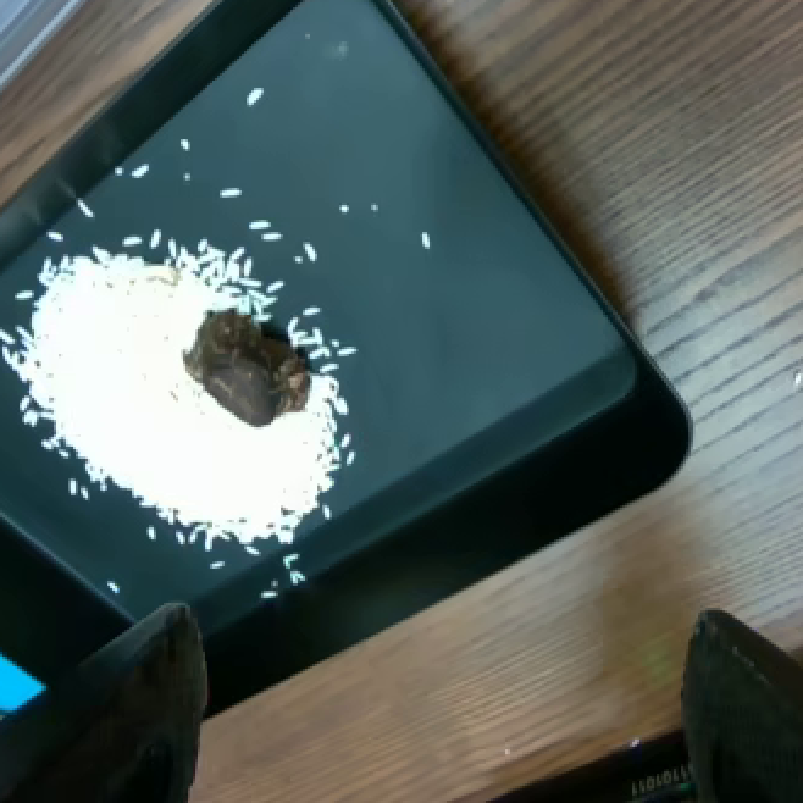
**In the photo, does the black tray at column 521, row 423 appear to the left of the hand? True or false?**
False.

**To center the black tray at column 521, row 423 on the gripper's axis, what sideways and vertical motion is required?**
Right 0.028 m / down 0.069 m.

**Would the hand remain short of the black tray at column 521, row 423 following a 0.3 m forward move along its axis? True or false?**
False.

